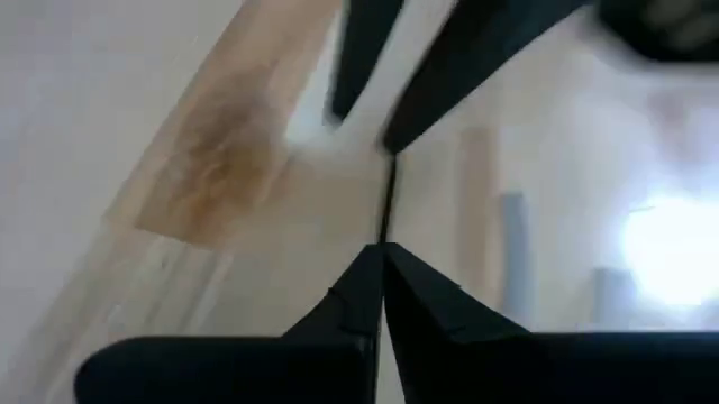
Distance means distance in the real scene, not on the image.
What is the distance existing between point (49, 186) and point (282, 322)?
91 millimetres

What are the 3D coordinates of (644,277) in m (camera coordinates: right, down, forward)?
(0.109, 0.030, 0.138)

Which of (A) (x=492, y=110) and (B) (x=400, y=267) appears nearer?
(B) (x=400, y=267)

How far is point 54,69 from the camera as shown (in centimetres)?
14.2

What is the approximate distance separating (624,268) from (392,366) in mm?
99

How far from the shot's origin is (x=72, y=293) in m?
0.108

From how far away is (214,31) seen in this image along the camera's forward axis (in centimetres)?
16.4

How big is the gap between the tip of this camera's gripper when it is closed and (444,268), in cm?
2.8

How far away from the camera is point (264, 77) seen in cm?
15.6

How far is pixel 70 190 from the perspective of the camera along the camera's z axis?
0.122 m

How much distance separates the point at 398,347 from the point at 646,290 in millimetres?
111

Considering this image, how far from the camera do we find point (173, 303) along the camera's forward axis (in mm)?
111

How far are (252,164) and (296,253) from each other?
3.9 centimetres

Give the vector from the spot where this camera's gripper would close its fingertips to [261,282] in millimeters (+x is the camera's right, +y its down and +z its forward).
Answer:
(-42, 8, 8)

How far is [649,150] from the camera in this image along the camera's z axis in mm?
170

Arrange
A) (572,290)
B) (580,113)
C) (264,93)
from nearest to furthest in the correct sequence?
1. (572,290)
2. (264,93)
3. (580,113)

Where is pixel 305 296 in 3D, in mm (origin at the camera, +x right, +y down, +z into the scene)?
(-17, 32, 118)

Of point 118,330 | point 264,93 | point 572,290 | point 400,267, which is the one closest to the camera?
point 400,267

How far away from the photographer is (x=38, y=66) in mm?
142

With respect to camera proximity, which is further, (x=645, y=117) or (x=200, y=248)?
(x=645, y=117)

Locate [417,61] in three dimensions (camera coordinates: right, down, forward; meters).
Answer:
(0.028, -0.066, 0.175)

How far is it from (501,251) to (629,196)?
7.0cm

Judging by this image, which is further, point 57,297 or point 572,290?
point 572,290

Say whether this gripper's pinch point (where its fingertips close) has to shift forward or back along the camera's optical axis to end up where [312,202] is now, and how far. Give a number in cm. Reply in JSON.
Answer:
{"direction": "forward", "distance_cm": 2.4}

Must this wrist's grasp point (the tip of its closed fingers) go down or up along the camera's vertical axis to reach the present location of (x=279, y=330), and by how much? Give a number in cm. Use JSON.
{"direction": "down", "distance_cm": 2.2}

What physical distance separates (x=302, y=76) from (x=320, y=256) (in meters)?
0.082

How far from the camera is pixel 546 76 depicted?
18.2 centimetres
